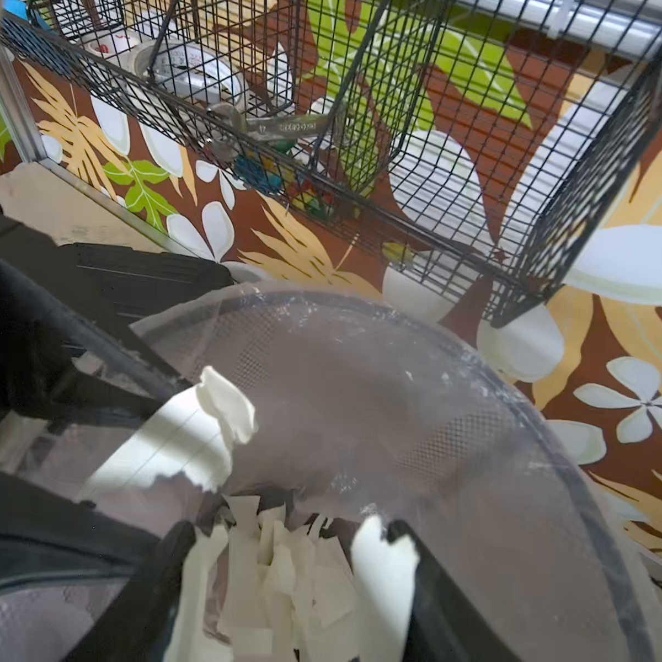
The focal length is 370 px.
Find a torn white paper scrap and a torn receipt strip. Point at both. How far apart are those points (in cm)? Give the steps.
Torn white paper scrap: pixel (384, 564), depth ≈ 8.1 cm
Torn receipt strip: pixel (185, 442), depth ≈ 11.8 cm
Offset in the image plane ≈ 5.6 cm
Depth offset = 11.8 − 8.1 = 3.7 cm
Straight-line distance = √(offset in the image plane² + depth offset²) = √(5.6² + 3.7²) = 6.7 cm
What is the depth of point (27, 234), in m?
0.113
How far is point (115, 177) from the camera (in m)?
0.651
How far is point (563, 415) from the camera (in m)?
0.385
